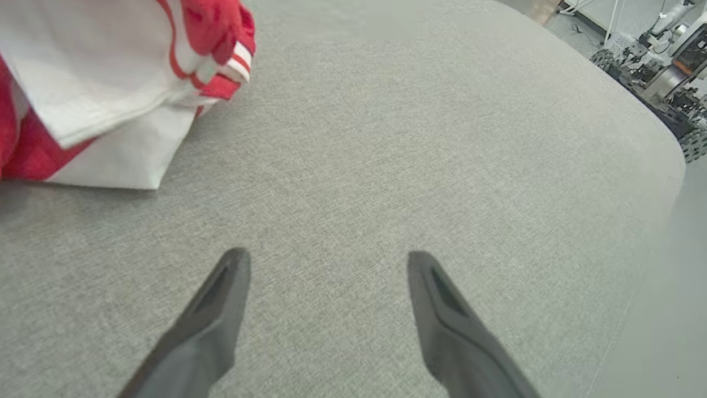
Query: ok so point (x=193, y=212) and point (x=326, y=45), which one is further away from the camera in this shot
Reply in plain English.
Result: It would be point (x=326, y=45).
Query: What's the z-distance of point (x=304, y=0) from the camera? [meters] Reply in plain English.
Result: The camera is 0.392 m from point (x=304, y=0).
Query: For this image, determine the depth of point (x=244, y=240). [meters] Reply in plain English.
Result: It's 0.181 m away.
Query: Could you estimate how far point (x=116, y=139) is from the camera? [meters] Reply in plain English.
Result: Approximately 0.155 m.
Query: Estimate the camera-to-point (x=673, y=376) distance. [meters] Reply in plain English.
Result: It's 0.826 m away.
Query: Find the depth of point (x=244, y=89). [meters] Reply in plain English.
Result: About 0.255 m from the camera.
